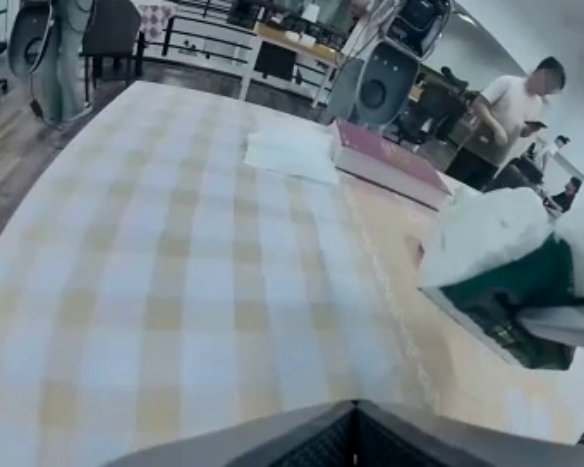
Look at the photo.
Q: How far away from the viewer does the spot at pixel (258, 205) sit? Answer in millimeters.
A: Approximately 335mm.
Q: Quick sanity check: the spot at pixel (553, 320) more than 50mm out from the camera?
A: yes
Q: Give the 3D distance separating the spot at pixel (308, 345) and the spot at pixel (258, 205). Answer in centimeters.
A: About 18.8cm.
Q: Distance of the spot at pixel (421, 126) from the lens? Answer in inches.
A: 101.6in, roughly.
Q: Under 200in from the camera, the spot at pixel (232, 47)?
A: yes
